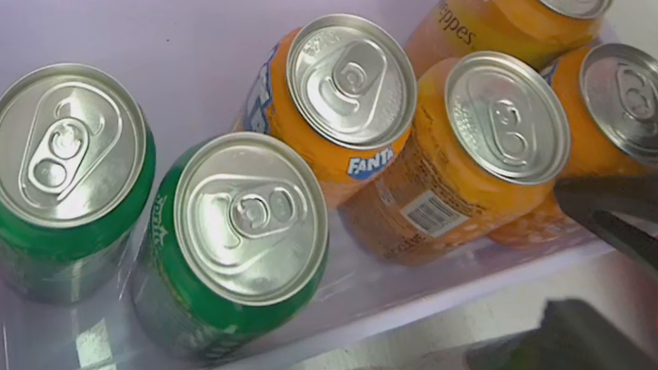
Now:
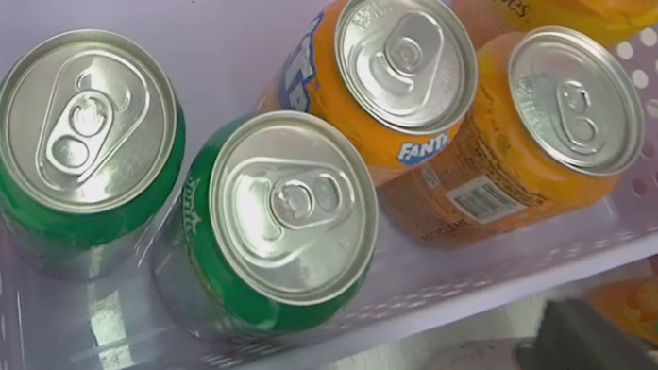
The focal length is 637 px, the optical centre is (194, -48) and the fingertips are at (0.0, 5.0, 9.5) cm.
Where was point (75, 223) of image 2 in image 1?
[54, 237]
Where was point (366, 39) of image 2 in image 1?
[316, 65]
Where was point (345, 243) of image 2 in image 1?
[298, 250]
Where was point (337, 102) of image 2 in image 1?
[290, 123]
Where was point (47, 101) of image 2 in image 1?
[29, 129]
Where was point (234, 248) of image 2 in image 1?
[198, 258]
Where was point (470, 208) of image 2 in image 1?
[422, 222]
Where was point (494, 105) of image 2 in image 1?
[433, 124]
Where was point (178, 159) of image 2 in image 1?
[149, 180]
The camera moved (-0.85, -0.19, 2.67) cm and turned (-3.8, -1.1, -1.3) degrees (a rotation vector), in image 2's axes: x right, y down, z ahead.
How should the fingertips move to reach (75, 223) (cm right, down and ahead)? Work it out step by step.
Match in image 1: (54, 237)
Lens distortion: small
With the camera's turn undone = (54, 237) rotated by (3.8, 1.1, 1.3) degrees = (65, 184)
Shift in y = 184 - 223 = -39 px
Pixels from centre = 184 - (-48) = 232 px
Depth = (focal length * move down - pixels from centre * move ahead) / shift = (637 * (-0.19) - 232 * 2.67) / (-39) = (-121.03 - 619.44) / (-39) = -740.47 / (-39) = 19.0 cm
Right of the camera: about -3.6 cm
Down from the camera: about 7.6 cm
Offset = (right, down, depth) - fingertips = (-3.6, 7.6, 19.0) - (0.0, 5.0, 9.5) = (-3.6, 2.6, 9.5) cm
Between the fingers? no
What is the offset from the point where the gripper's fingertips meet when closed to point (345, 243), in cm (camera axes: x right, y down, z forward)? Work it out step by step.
Match in image 1: (298, 250)
Lens distortion: small
With the camera's turn undone = (298, 250) rotated by (3.8, 1.1, 1.3) degrees = (301, 203)
Shift in x = 301 - 345 = -44 px
Pixels from centre = 301 - 194 = 107 px
Depth = (focal length * move right - pixels from centre * move ahead) / shift = (637 * (-0.85) - 107 * 2.67) / (-44) = (-541.45 - 285.69) / (-44) = -827.14 / (-44) = 18.8 cm
Right of the camera: about 4.4 cm
Down from the camera: about 8.0 cm
Offset = (right, down, depth) - fingertips = (4.4, 8.0, 18.8) - (0.0, 5.0, 9.5) = (4.4, 3.0, 9.3) cm
Between the fingers? no
